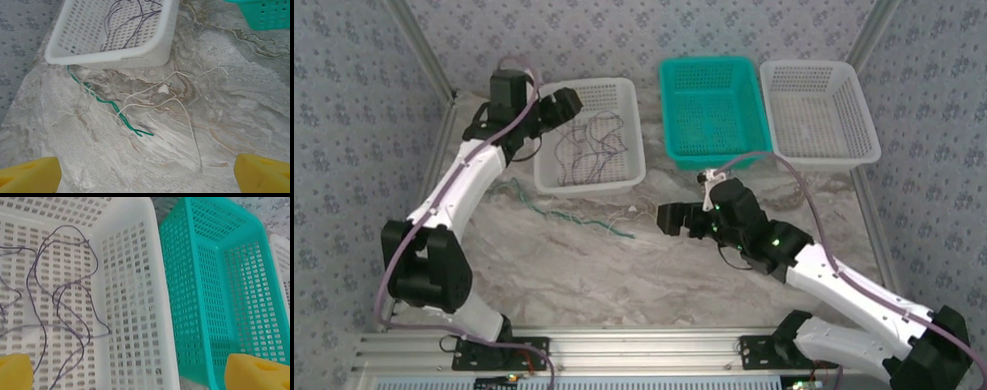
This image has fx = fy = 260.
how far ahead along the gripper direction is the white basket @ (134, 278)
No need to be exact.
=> About 9 inches
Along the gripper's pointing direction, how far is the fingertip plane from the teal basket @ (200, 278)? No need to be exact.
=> About 10 inches
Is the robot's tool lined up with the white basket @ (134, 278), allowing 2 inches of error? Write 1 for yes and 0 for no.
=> 0
